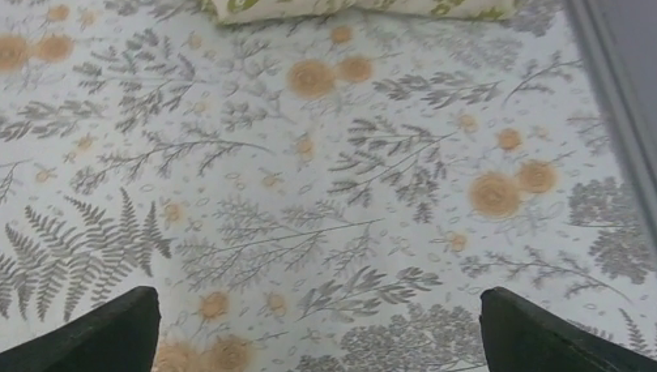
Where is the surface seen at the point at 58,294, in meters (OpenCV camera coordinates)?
(-0.197, 0.079, 0.402)

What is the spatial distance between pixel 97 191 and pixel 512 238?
0.33 m

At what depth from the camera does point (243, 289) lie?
412 mm

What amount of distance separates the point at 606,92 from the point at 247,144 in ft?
1.04

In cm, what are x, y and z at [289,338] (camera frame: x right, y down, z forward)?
(-2.8, 11.0, 39.8)

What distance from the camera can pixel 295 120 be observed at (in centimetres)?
47.7

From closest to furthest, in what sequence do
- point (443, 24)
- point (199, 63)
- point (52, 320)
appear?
point (52, 320)
point (199, 63)
point (443, 24)

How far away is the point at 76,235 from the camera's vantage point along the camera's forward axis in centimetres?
42.2

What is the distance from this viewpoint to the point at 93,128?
1.522 feet

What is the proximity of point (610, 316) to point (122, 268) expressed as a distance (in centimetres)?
36.6

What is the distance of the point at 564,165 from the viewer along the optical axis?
473mm

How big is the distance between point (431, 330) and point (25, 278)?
30.0cm

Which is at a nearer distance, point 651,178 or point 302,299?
point 302,299

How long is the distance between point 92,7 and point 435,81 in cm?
31.3

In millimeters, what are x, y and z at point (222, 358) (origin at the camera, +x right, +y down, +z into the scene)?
(-75, 122, 389)

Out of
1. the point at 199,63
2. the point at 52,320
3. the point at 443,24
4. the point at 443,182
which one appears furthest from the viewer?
the point at 443,24

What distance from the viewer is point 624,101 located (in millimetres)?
504

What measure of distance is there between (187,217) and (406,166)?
17.9 cm

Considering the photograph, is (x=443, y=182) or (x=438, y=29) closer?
(x=443, y=182)

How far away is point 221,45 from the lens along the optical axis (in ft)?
1.66

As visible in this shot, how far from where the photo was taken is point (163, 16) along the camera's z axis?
0.52 m

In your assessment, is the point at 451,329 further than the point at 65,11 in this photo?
No

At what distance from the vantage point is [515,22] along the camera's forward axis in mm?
535
